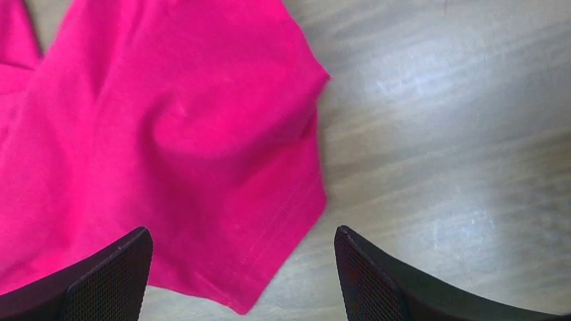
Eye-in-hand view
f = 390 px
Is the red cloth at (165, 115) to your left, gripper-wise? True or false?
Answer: true
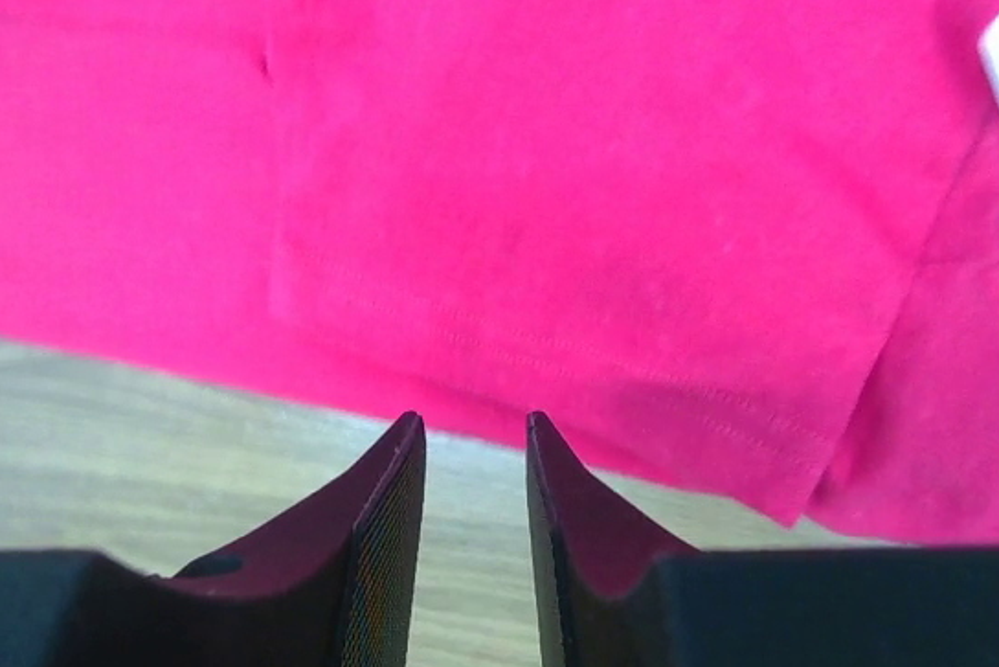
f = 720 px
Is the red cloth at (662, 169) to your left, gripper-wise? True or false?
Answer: false
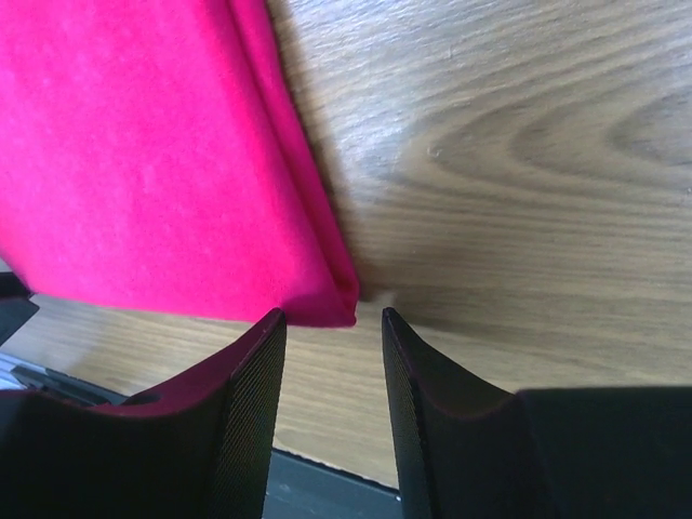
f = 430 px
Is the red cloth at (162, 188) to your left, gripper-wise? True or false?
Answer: true
